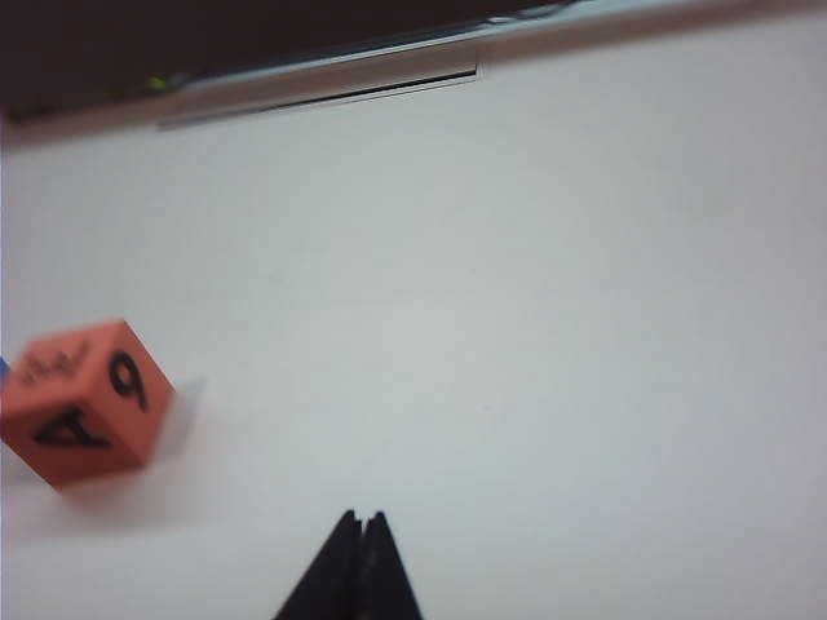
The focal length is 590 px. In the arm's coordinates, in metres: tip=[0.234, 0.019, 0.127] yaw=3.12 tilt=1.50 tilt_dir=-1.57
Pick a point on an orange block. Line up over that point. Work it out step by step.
Orange block: at (87, 401)
Going straight down, the gripper lands: below the image
Error right in the image ≈ -0.153 m
Error up in the image ≈ 0.121 m
Image right, in the arm's axes = (cos(yaw), sin(yaw)) = (cos(3.12), sin(3.12)) = (-1.000, 0.022)
Image up, in the arm's axes = (-sin(yaw), cos(yaw)) = (-0.022, -1.000)
Move = error right × image right + error up × image up = -0.153 × (-1.000, 0.022) + 0.121 × (-0.022, -1.000) = (0.150, -0.124) m
New position = tip + move = (0.234, 0.019) + (0.150, -0.124) = (0.384, -0.105) m
Distance to move = √(0.150² + (-0.124)²) = 0.195 m
Lined up to begin with (within 0.02 m)? 0.195 ≥ 0.02, so no
